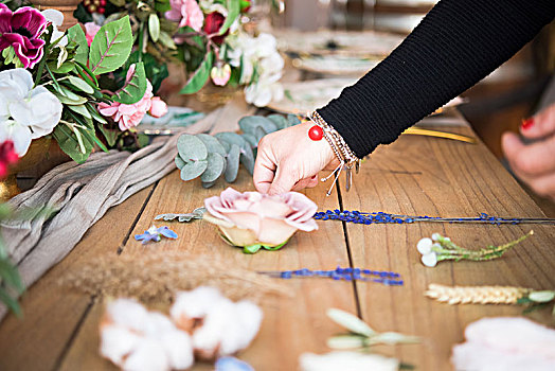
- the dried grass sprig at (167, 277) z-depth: 23.9 in
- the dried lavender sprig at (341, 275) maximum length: 4.0 in
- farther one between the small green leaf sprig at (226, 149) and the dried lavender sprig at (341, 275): the small green leaf sprig
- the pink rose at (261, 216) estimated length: 3.2 in
